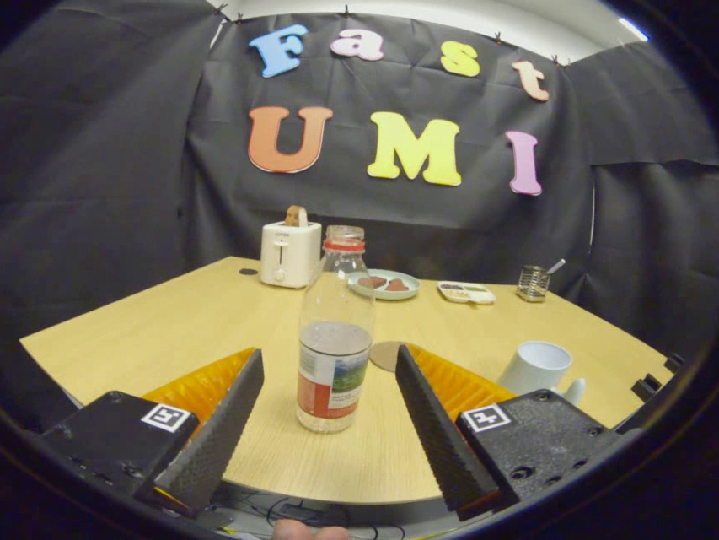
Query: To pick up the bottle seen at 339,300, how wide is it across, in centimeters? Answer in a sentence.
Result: For the bottle seen at 339,300, the width is 5.2 cm.
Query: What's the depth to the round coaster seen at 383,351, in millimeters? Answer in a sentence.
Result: From the lens, the round coaster seen at 383,351 is about 371 mm away.
